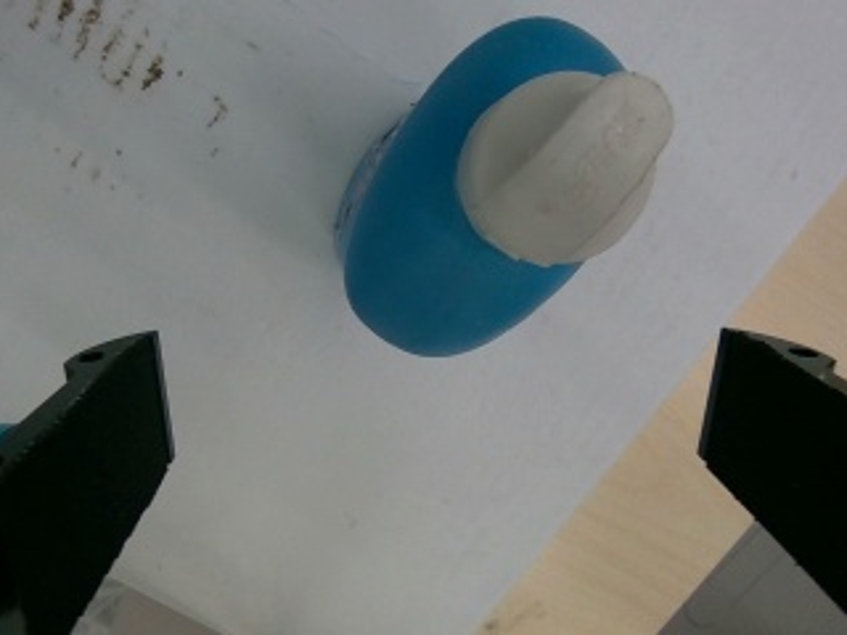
If you were aiming the camera, would you swing it left or right to put the white cap located at (565, 144) dead centre?
Right

Suppose the picture is shown in a mirror. Does the white cap located at (565, 144) then appear on the right?
No

